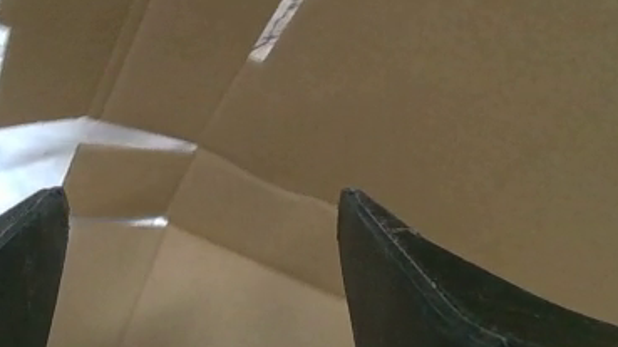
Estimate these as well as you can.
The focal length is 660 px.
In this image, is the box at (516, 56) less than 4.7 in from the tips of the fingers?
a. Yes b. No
a.
